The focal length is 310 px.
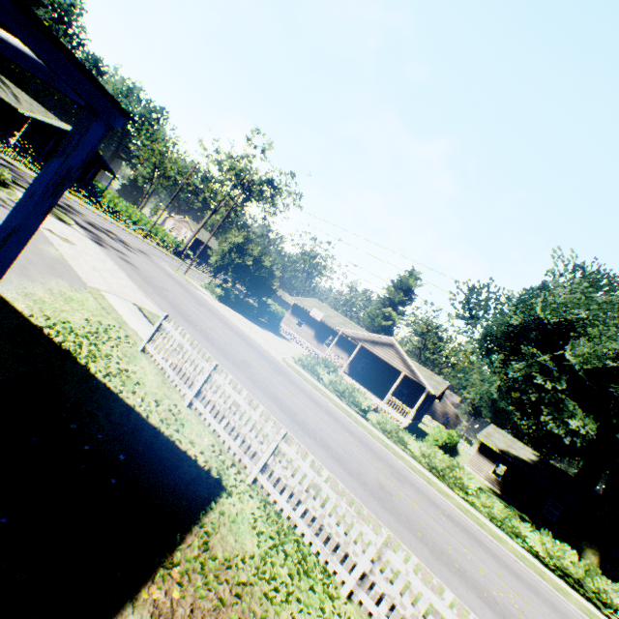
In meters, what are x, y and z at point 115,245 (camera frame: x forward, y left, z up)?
(22.27, 13.95, 4.63)

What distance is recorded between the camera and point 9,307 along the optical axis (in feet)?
22.1

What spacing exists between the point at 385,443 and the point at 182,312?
44.9ft

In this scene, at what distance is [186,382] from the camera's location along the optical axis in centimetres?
866

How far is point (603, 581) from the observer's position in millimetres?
14750

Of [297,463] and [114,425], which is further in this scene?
[297,463]

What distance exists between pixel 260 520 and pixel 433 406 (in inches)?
2934

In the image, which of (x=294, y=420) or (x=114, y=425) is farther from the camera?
(x=294, y=420)

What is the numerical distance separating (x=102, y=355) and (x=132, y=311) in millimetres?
4418

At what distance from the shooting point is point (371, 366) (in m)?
35.3

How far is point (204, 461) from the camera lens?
6094 mm

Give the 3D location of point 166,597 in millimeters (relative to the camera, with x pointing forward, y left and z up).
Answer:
(3490, 1609, -3245)

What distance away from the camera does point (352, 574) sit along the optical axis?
520 centimetres

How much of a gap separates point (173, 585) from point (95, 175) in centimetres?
5765

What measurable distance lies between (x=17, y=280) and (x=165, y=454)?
21.6 feet

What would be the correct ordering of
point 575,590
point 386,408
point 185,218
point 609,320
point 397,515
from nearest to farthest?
point 397,515, point 575,590, point 609,320, point 386,408, point 185,218

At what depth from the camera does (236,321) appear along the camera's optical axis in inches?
985

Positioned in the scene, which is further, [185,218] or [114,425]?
[185,218]

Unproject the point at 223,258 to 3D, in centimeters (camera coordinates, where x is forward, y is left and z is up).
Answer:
(3095, 856, 508)

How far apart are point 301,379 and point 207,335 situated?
733 centimetres

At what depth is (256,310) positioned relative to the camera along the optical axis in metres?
39.4

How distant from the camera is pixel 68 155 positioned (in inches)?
161

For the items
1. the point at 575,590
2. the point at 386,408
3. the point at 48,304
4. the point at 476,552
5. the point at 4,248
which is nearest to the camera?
the point at 4,248
